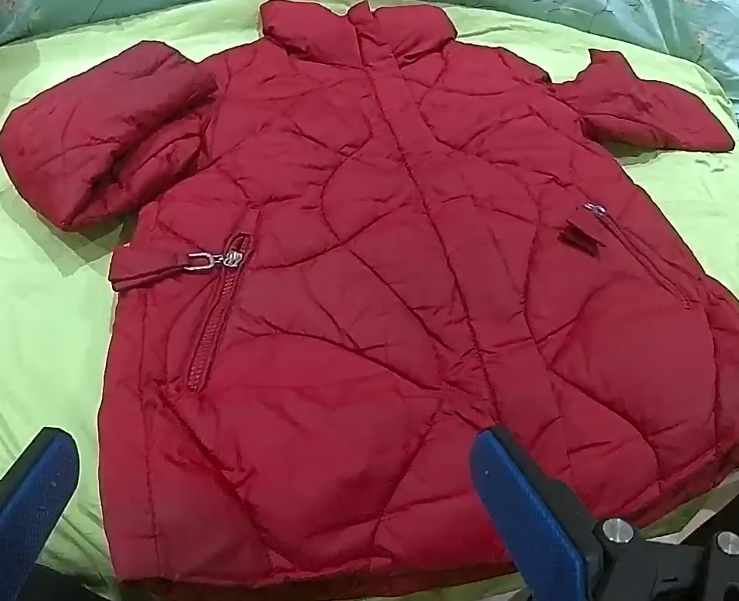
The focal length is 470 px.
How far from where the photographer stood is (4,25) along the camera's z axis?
18.46 inches

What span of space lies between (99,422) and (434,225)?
11.17 inches

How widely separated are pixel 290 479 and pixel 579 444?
0.571 feet

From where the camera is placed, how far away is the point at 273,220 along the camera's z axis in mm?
356

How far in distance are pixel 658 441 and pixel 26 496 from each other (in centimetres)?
32.3

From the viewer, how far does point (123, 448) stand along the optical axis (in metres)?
0.214

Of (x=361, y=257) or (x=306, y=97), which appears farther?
(x=306, y=97)

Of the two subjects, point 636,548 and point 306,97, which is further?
point 306,97

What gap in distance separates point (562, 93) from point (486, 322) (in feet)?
1.084

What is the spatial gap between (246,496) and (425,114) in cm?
42.0

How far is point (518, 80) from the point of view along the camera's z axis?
514 mm

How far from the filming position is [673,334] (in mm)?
292

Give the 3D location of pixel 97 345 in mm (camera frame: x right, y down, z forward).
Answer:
(-195, 34, 300)

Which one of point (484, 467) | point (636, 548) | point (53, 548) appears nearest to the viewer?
point (636, 548)

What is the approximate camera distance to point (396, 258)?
13.62 inches

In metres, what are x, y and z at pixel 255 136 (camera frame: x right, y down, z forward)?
(-0.101, -0.153, 0.410)

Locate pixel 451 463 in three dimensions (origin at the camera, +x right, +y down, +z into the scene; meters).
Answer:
(0.051, 0.093, 0.261)

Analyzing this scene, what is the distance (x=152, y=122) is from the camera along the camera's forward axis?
0.362 meters

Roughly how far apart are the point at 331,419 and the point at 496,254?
18.0 cm

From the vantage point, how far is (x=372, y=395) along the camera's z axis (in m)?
0.277

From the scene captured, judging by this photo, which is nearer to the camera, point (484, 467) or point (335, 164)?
point (484, 467)

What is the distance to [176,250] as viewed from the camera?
1.071 feet

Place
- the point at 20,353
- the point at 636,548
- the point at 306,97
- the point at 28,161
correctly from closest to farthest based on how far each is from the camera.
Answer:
the point at 636,548 < the point at 20,353 < the point at 28,161 < the point at 306,97
